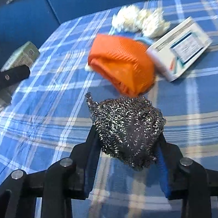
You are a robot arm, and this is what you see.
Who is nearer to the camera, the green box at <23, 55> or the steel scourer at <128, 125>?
the steel scourer
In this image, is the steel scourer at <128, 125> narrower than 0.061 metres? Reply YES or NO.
YES
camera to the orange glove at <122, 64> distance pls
~19.2 centimetres
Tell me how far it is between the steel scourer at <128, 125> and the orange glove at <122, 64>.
~10.7 centimetres
